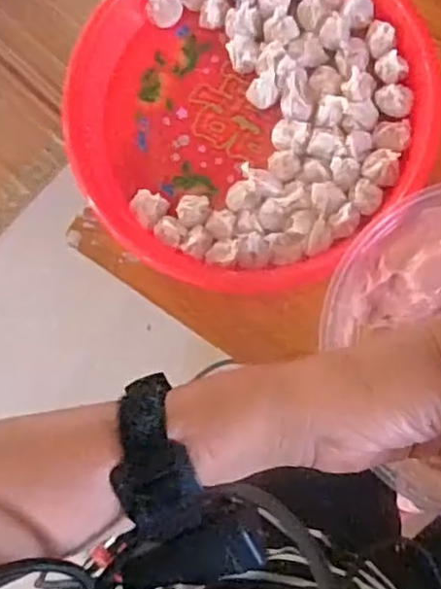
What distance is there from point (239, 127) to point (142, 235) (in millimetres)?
118

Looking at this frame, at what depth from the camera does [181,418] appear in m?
0.30

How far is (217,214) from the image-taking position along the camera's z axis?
494 mm

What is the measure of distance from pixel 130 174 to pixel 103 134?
0.132 ft

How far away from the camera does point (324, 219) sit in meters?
0.48

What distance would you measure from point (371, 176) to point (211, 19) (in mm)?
185

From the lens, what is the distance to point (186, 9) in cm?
53.1

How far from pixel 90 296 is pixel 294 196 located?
752 millimetres

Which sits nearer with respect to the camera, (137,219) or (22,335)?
(137,219)

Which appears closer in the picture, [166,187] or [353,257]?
[353,257]

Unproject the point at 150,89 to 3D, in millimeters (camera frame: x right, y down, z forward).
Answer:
(-56, -167, 537)

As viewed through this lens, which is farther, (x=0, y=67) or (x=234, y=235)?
(x=0, y=67)

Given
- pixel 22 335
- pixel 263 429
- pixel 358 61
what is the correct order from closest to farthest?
pixel 263 429 < pixel 358 61 < pixel 22 335

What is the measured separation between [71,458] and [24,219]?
3.121 feet

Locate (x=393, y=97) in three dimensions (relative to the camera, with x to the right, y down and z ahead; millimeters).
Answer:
(132, -150, 481)

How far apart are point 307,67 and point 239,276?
17.6cm

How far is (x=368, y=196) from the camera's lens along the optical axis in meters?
0.48

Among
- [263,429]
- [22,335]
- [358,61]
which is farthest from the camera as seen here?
[22,335]

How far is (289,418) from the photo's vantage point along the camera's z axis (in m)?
0.29

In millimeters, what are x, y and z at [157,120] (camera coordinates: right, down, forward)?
(-49, -141, 530)

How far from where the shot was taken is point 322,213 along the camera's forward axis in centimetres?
47.8

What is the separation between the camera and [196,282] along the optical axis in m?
0.48

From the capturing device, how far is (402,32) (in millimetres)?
485
